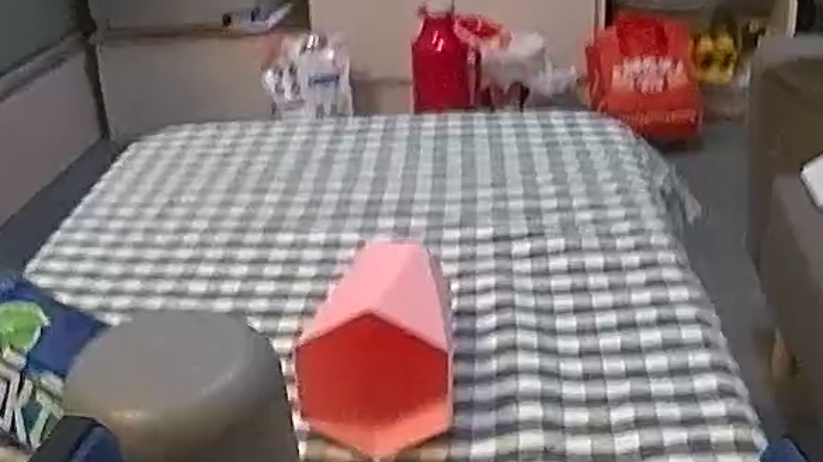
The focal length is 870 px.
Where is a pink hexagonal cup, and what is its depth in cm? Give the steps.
Position in the image: (378, 340)
Opposite edges: (295, 349), (450, 349)
Span in the image = 450 - 295 = 155 px
Real span: about 6.0 cm
Depth = focal length * real span / span in the image = 870 * 6.0 / 155 = 33.7 cm
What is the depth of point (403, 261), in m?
0.384
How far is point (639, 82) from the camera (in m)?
1.849
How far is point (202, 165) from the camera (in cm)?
63.6
